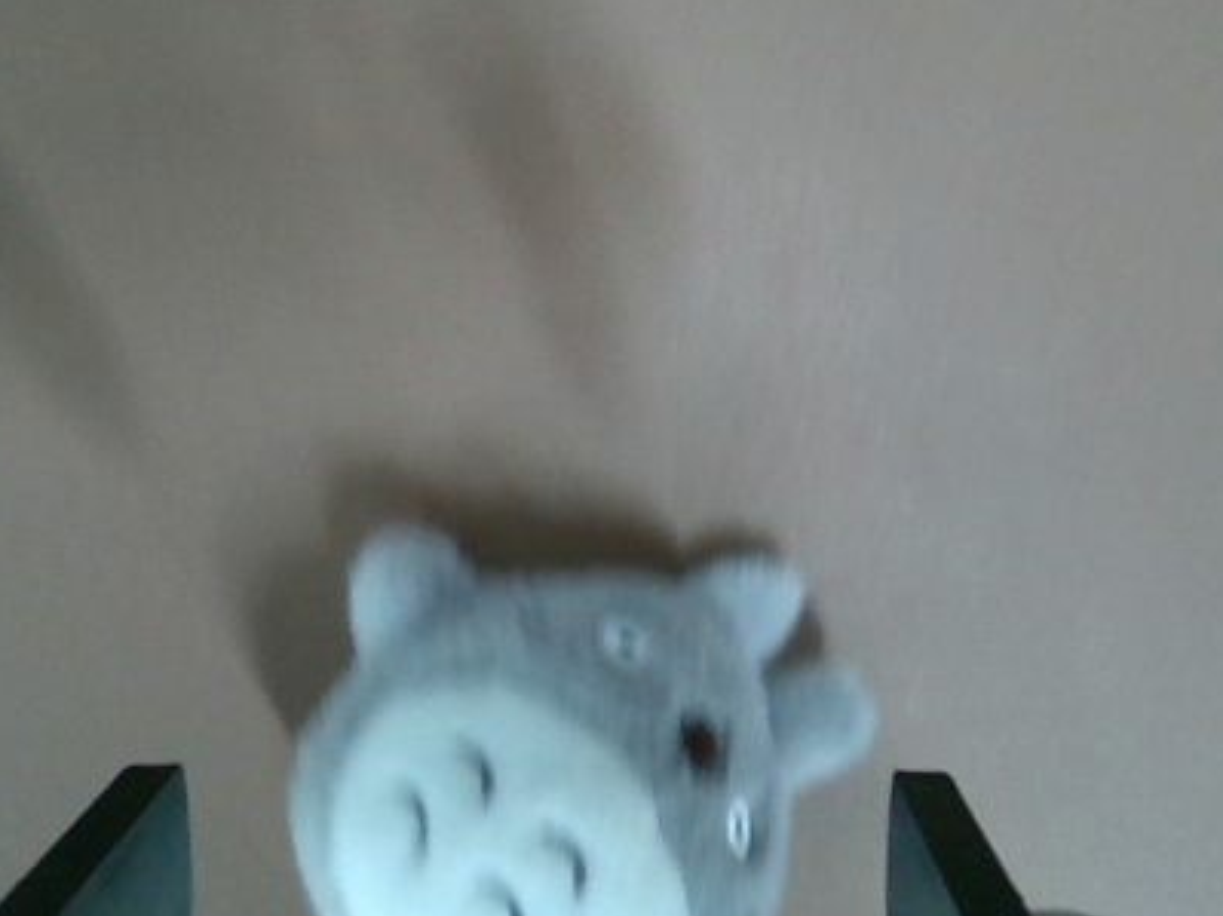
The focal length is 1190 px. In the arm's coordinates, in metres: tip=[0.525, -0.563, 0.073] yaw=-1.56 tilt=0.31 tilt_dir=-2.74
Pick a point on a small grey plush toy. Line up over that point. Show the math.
Small grey plush toy: pixel (553, 767)
Going straight down, the gripper lands at: (525, 698)
Gap right in the picture ≈ 0.004 m
Gap up in the picture ≈ -0.009 m
Picture right, in the arm's axes = (cos(yaw), sin(yaw)) = (cos(-1.56), sin(-1.56)) = (0.011, -1.000)
Picture up, in the arm's axes = (-sin(yaw), cos(yaw)) = (1.000, 0.011)
Move = gap right × picture right + gap up × picture up = 0.004 × (0.011, -1.000) + (-0.009) × (1.000, 0.011) = (-0.009, -0.004) m
New position = tip + move = (0.525, -0.563) + (-0.009, -0.004) = (0.516, -0.567) m
Length of the move = √((-0.009)² + (-0.004)²) = 0.010 m
Lined up already (within 0.02 m)? 0.010 < 0.02, so yes
